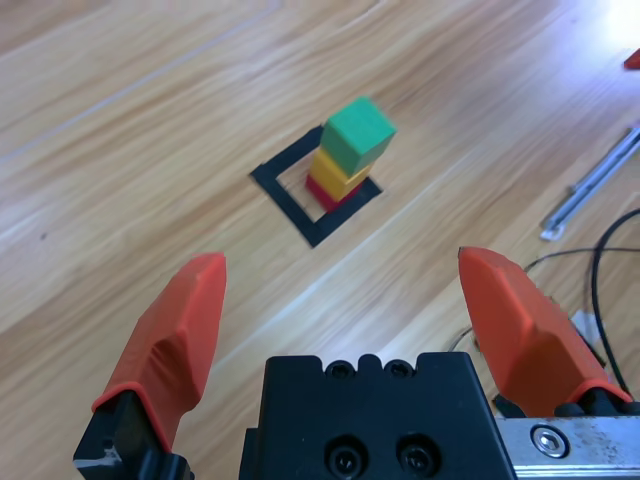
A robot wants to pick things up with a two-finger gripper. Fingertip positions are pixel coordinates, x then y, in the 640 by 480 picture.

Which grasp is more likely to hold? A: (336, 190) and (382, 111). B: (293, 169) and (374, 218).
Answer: A

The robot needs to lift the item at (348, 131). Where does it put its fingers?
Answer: [[313, 123], [391, 169]]

